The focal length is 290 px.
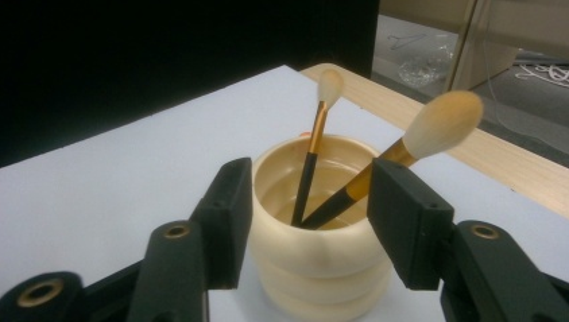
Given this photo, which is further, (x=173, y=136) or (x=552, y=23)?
(x=552, y=23)

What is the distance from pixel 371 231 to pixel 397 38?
259.2 cm

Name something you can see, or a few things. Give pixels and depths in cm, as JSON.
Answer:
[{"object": "larger brush", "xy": [441, 123], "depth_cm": 12.8}, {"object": "smaller brush", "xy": [329, 85], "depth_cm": 19.4}]

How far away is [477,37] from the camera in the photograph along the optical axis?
4.574ft

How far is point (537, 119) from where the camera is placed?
1.462 m

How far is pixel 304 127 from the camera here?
0.390m

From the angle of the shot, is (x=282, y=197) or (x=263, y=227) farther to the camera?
(x=282, y=197)

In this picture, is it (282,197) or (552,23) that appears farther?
(552,23)

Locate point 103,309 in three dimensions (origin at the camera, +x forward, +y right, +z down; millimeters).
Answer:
(61, -38, 31)

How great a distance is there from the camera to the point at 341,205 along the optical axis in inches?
7.17

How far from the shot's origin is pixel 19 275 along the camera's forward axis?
0.260 m

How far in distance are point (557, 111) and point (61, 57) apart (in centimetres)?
202.9

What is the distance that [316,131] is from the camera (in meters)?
0.199

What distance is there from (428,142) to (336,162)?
0.283ft

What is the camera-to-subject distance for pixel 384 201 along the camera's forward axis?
0.297ft

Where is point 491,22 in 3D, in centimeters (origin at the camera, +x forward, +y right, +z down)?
(133.2, 94.8, -63.7)

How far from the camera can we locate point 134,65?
44.8cm

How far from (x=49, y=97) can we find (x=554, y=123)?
6.373ft
